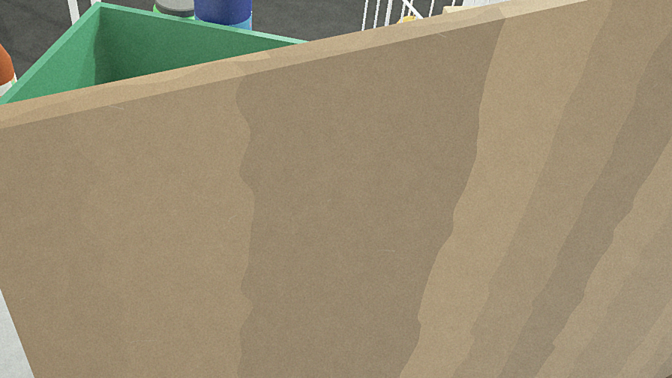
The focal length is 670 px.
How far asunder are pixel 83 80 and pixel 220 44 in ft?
0.674

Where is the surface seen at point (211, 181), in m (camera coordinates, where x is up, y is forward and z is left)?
(0.005, 0.433, 0.080)

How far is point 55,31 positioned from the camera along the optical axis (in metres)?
2.442

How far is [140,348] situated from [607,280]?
68.6 cm

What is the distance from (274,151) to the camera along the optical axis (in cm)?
44.3

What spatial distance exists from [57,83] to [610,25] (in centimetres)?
70.3

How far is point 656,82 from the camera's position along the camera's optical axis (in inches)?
25.35

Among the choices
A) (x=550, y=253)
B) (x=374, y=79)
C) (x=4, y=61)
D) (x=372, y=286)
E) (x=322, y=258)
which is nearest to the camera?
(x=374, y=79)

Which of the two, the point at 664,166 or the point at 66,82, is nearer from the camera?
the point at 664,166

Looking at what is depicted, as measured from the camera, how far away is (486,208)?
636 mm

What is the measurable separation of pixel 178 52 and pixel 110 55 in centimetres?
11.6

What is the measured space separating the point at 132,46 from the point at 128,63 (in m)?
0.033

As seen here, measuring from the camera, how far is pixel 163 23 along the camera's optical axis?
987mm

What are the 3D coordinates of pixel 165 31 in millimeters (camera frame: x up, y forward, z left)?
(232, 996, 252)

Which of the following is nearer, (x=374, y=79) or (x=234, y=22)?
(x=374, y=79)

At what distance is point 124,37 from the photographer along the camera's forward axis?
1.017 meters

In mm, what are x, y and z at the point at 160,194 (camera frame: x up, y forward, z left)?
(-3, 418, 109)

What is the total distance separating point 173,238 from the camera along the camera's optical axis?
1.472 feet

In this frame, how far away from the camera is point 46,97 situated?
358 millimetres

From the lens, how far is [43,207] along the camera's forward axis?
0.379m

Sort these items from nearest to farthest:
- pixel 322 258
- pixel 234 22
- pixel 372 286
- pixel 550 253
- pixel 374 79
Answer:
pixel 374 79, pixel 322 258, pixel 372 286, pixel 550 253, pixel 234 22

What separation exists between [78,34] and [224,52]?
204mm

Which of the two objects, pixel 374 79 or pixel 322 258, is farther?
pixel 322 258
